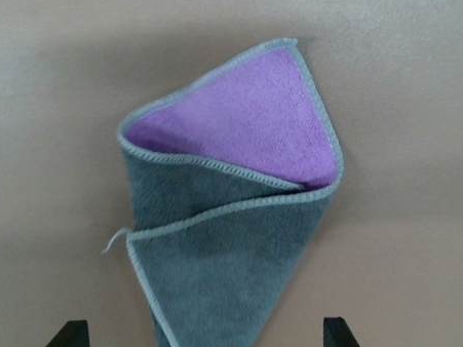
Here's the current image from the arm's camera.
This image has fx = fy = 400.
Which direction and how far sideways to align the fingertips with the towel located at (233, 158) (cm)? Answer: Right by 1.1 centimetres.
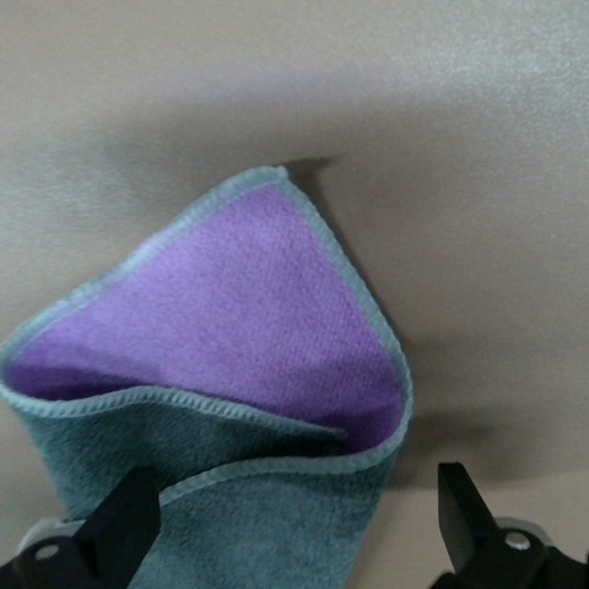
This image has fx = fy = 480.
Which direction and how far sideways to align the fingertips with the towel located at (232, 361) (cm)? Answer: Left by 2.1 centimetres.
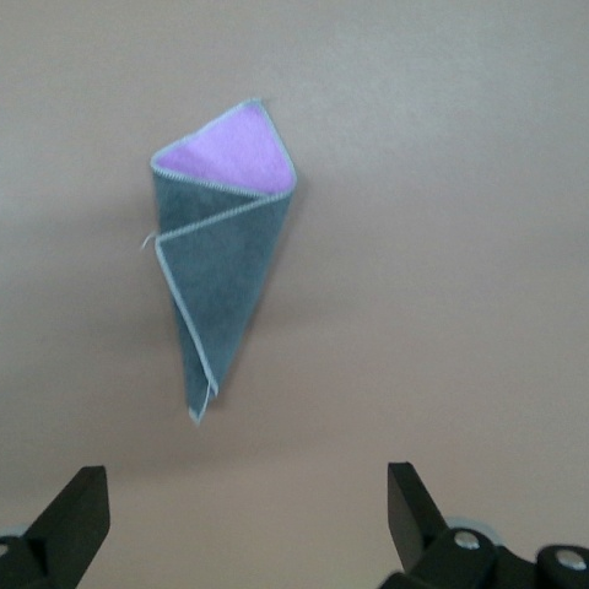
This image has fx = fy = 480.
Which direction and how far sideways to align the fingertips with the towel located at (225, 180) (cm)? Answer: Left by 3.8 centimetres.
